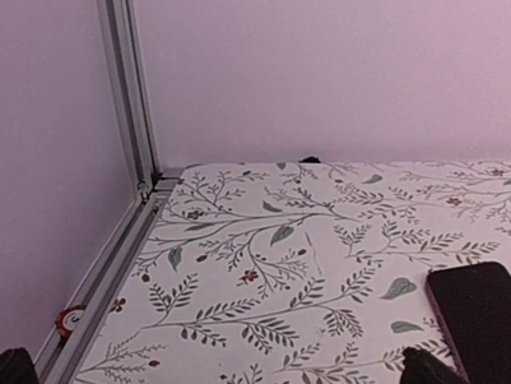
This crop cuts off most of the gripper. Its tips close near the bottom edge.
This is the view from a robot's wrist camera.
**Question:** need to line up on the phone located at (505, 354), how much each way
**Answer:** The offset is 185 millimeters to the right and 117 millimeters down.

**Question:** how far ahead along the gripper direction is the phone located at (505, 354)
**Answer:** It's 80 millimeters.

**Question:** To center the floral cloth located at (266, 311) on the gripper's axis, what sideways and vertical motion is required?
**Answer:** Aligning the claw with the floral cloth located at (266, 311) in the gripper's frame takes 37 millimeters to the right and 140 millimeters down.

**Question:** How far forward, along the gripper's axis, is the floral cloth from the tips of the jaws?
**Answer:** The floral cloth: 161 millimeters.

